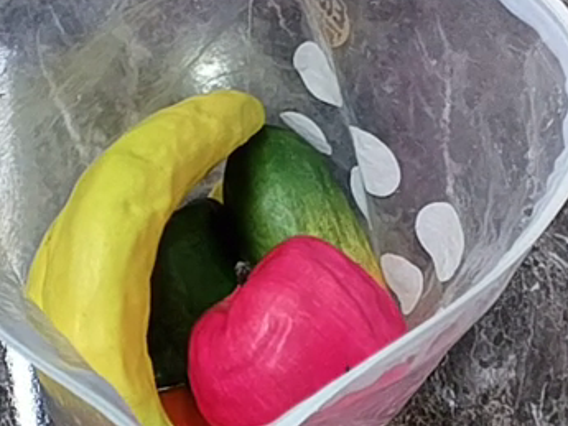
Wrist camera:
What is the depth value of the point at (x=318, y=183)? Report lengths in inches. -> Approximately 9.0 inches.
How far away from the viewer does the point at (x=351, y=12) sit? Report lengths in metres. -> Roughly 0.177 metres from the viewpoint.
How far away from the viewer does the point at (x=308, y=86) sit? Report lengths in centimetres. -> 22.2 centimetres from the camera.
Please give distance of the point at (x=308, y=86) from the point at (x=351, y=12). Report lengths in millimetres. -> Looks like 50 millimetres.
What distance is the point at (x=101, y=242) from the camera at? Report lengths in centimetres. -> Around 15.4 centimetres.
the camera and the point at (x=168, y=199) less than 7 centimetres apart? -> no
